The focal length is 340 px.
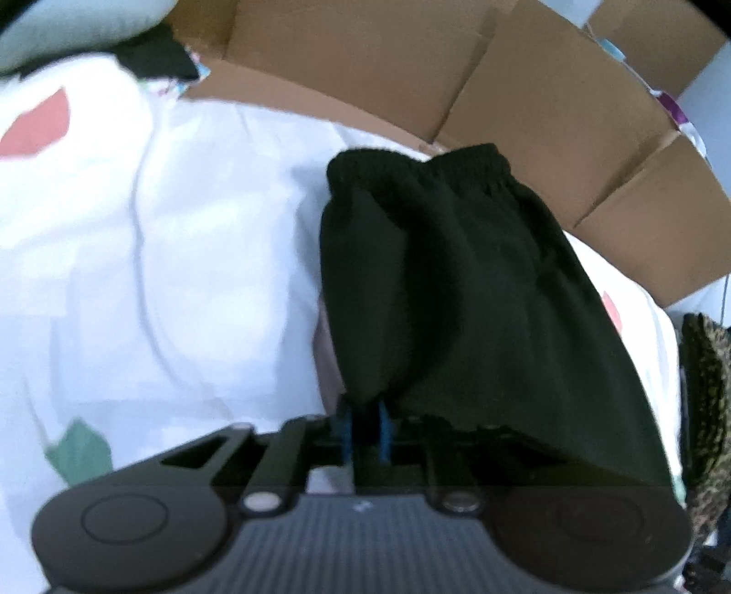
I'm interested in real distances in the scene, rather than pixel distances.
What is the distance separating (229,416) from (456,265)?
0.158m

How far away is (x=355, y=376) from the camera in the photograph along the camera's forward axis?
157 mm

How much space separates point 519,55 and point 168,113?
0.398m

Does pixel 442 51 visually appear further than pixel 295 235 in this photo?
Yes

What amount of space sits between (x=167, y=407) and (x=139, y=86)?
28.4 centimetres

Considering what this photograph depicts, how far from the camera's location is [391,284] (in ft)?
0.635

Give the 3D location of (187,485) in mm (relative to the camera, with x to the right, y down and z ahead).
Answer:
(-42, 39, 62)

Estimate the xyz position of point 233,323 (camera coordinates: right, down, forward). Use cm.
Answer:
(-8.1, 0.5, 18.9)

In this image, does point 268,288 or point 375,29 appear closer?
point 268,288

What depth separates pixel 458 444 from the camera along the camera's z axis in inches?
3.61

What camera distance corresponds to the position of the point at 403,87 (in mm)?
374

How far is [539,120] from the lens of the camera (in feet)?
1.134

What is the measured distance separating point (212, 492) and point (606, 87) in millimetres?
507

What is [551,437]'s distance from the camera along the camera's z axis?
19.4cm

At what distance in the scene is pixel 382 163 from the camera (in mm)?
227

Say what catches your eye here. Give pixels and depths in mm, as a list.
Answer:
- black garment (457, 293): 189 mm

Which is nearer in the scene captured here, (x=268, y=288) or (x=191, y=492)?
(x=191, y=492)

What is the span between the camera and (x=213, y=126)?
25.0 cm
